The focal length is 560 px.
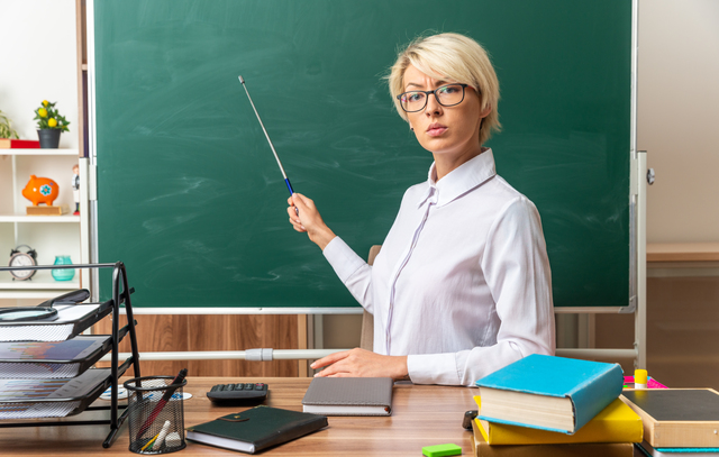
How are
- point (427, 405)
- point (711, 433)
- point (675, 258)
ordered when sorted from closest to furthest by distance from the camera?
1. point (711, 433)
2. point (427, 405)
3. point (675, 258)

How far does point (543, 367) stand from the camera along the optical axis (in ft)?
2.68

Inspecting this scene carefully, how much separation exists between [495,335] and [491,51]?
114cm

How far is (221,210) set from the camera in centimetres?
209

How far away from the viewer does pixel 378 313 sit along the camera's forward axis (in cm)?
156

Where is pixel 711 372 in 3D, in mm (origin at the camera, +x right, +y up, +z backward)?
(1567, -640, -2514)

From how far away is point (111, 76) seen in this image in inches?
81.0

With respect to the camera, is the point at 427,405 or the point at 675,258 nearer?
the point at 427,405

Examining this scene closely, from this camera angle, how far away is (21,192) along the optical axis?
134 inches

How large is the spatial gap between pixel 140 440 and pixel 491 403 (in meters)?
0.52

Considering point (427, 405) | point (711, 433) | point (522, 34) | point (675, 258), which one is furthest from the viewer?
point (675, 258)

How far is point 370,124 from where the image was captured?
2.08 meters

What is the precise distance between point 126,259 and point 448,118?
1369 millimetres

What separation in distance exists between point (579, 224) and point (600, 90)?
1.59ft

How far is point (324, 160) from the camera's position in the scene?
208 cm

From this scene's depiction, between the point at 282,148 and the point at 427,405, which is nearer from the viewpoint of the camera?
the point at 427,405

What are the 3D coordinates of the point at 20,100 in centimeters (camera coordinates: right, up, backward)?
(-206, 78, -343)

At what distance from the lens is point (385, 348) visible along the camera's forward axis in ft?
4.85

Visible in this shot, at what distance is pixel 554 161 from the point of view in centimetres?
205

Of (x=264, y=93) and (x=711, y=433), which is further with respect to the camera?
(x=264, y=93)

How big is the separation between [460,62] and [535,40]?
83 centimetres

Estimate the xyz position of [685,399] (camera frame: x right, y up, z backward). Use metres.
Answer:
(0.49, -0.25, -0.84)

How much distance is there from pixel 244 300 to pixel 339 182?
1.86 ft
